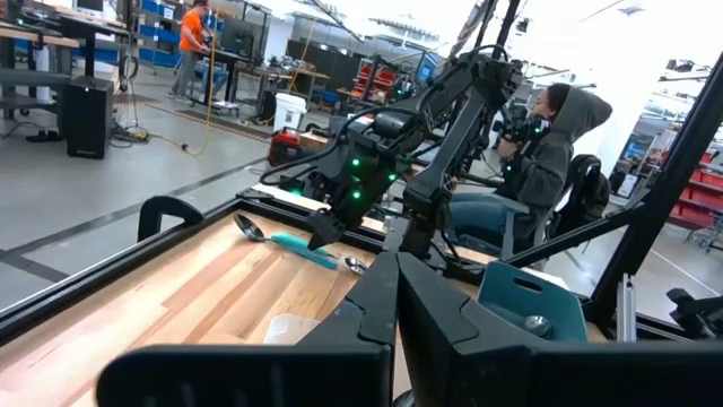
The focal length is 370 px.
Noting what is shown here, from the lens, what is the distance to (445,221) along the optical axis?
68.3 centimetres

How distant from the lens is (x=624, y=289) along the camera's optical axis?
0.634 meters

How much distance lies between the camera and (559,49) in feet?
15.125

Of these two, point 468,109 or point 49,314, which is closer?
point 49,314

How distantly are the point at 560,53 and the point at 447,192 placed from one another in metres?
4.996

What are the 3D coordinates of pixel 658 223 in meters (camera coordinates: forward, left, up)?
(0.614, -0.500, -0.029)

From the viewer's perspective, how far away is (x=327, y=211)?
1.866ft

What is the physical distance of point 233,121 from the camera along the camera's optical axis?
529.3cm

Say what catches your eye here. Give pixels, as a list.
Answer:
- hoodie [552,147]

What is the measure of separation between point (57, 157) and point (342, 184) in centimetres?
330.2

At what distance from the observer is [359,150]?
537mm

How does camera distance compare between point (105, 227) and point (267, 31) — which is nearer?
point (105, 227)

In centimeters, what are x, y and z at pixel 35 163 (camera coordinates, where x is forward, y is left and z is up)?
(265.8, 241.2, 31.6)

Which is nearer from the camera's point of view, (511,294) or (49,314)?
(49,314)

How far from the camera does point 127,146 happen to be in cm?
347.5

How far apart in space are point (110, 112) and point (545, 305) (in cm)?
352.0

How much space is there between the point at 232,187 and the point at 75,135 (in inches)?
50.80

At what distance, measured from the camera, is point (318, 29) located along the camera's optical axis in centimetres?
502.6
